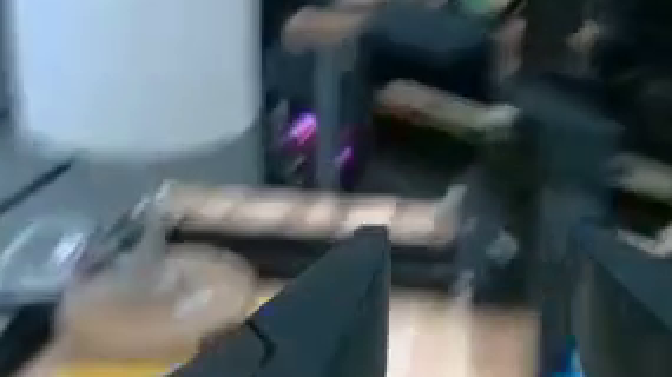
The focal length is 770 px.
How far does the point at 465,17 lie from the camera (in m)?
0.215

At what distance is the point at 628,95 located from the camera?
0.670ft

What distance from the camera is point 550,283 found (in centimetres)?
18.4

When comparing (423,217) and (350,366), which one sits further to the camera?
(423,217)

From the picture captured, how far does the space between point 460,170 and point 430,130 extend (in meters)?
0.017

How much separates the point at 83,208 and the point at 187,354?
253.7 centimetres

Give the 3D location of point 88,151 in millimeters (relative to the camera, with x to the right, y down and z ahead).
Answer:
(-154, -24, 497)

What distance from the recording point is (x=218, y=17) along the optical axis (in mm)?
493

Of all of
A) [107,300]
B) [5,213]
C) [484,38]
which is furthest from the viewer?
[5,213]

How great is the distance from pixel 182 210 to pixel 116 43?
33.4 cm

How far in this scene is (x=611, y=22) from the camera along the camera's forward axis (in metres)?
0.205

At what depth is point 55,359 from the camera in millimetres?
581

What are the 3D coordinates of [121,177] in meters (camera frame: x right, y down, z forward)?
(-0.868, -0.051, 3.237)

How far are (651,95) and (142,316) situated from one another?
44.8cm

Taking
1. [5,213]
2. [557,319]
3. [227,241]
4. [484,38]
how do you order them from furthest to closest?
[5,213]
[227,241]
[484,38]
[557,319]

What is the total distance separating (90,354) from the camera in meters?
0.557

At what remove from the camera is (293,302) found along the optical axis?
0.080m

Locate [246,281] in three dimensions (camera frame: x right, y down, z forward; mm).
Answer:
(-68, 71, 616)

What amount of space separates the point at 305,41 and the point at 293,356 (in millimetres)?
1853

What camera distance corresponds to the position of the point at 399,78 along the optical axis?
0.231 metres

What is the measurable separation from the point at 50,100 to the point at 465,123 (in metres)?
0.343

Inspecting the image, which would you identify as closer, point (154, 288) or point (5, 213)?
point (154, 288)

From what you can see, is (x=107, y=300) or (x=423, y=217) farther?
(x=423, y=217)
